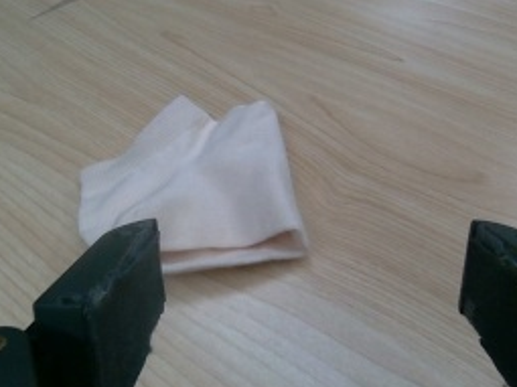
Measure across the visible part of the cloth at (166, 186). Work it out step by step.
Actual span ~ 9.7 cm
Edge pixels: (82, 197), (289, 171)
Apparent span = sqrt((289 - 82)**2 + (197 - 171)**2) = 209 px
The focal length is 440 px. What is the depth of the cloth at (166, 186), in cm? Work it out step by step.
Depth = focal length * actual span / apparent span = 440 * 9.7 / 209 = 20.4 cm
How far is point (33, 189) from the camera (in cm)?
21.4
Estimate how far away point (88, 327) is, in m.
0.066
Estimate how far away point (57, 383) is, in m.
0.067
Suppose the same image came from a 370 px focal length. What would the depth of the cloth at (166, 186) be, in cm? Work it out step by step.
Depth = focal length * actual span / apparent span = 370 * 9.7 / 209 = 17.2 cm
